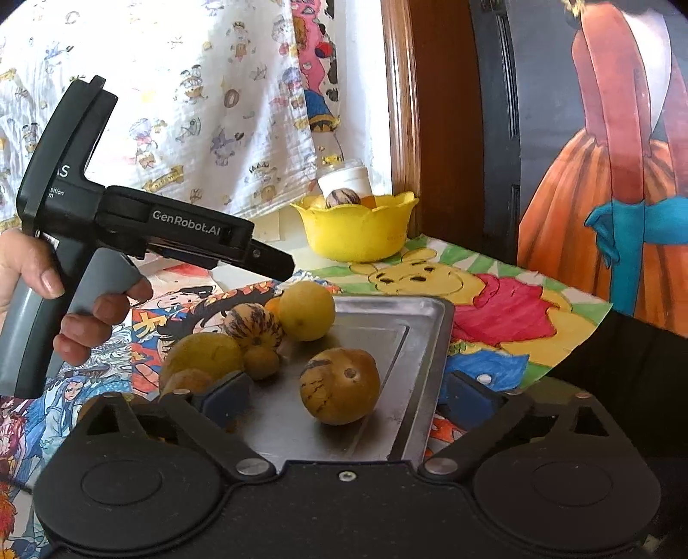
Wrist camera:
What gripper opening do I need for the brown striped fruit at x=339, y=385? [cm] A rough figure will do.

approx. 5 centimeters

